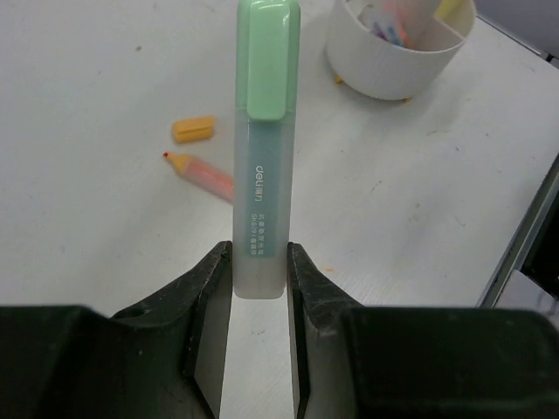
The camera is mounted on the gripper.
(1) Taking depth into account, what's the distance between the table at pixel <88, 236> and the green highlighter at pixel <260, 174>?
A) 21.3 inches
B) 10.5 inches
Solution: B
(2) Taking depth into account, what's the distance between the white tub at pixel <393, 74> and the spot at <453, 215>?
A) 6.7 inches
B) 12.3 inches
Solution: A
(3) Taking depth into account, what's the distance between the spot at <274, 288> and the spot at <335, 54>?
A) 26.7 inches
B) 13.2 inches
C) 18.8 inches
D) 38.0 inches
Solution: B
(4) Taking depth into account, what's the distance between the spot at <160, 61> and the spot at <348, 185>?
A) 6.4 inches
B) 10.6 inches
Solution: B
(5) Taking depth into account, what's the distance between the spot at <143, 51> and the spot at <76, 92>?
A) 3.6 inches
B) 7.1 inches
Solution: A
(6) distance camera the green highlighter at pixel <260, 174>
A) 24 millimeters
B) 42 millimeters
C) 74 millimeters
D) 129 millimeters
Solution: D
